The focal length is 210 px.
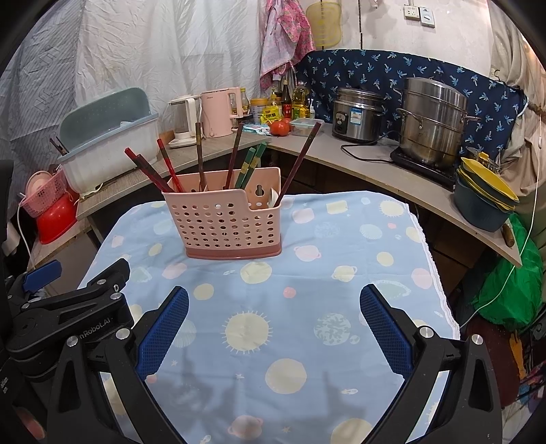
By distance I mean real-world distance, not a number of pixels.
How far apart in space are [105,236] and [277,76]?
1.283 meters

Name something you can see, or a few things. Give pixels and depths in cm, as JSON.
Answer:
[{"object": "tomato", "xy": [279, 127], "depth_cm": 92.7}, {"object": "steel steamer pot", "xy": [431, 122], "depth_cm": 50.1}, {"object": "pink perforated utensil holder", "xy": [227, 219], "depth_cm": 32.3}, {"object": "blue planet-print cloth", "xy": [307, 273], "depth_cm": 34.5}, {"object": "rice cooker", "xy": [356, 114], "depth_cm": 79.3}]

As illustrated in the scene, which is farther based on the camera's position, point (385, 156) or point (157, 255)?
point (385, 156)

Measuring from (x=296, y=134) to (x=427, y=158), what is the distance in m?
0.615

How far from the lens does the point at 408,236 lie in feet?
1.241

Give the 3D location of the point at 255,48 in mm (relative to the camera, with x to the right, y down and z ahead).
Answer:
(-111, -1073, 910)

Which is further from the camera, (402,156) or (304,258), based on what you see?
(402,156)

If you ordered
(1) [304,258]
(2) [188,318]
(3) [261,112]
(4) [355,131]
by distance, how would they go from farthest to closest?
(3) [261,112]
(4) [355,131]
(1) [304,258]
(2) [188,318]

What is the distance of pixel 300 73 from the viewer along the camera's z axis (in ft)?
3.781

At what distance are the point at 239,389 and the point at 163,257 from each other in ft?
0.937

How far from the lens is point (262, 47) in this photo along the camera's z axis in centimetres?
93.2

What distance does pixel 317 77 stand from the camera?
3.572 feet

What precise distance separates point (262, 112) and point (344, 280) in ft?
3.271

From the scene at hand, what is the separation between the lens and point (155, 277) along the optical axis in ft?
1.121

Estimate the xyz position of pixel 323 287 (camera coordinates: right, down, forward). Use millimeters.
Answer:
(77, 91, 320)

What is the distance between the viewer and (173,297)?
8.4 centimetres

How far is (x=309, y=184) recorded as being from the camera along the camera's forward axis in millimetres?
956

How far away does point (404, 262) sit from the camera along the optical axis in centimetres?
33.6
